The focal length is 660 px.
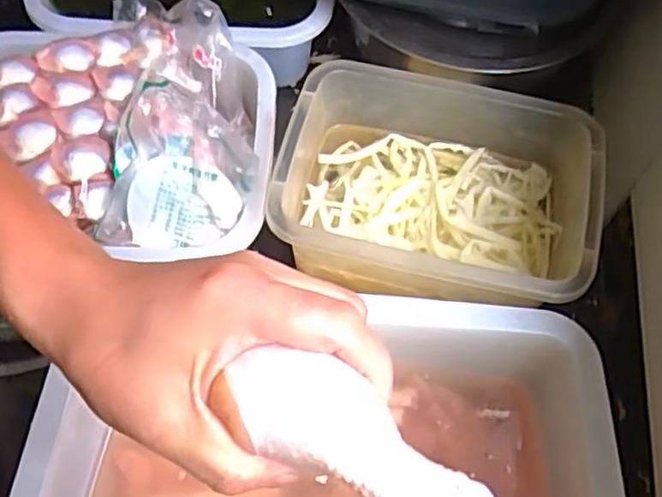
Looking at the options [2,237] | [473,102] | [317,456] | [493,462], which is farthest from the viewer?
[473,102]

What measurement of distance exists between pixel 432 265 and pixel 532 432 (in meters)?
0.15

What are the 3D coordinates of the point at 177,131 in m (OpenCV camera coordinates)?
(-0.131, -0.100, 0.565)

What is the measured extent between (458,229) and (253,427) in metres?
0.38

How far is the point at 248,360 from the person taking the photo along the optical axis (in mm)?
241

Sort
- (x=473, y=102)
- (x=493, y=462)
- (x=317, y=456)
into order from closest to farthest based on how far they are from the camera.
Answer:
(x=317, y=456)
(x=493, y=462)
(x=473, y=102)

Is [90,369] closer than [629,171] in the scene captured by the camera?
Yes

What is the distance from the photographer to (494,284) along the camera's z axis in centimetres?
48.3

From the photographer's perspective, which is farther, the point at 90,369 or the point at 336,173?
the point at 336,173

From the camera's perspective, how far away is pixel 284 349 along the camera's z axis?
0.24 m

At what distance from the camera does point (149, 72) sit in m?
0.59

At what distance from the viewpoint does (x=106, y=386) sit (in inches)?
9.59

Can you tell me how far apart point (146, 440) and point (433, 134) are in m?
0.44

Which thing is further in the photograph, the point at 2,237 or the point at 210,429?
the point at 2,237

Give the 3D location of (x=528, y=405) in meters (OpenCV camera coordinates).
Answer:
(0.152, 0.121, 0.510)

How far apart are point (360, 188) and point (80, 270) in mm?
367

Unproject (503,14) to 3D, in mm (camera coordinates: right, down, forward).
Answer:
(135, -184, 521)

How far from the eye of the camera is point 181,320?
0.784 ft

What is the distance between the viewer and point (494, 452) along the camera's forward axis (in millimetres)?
501

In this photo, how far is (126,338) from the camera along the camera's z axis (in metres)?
0.24

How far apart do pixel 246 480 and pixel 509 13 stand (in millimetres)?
423

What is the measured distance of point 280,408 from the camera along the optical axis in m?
0.24
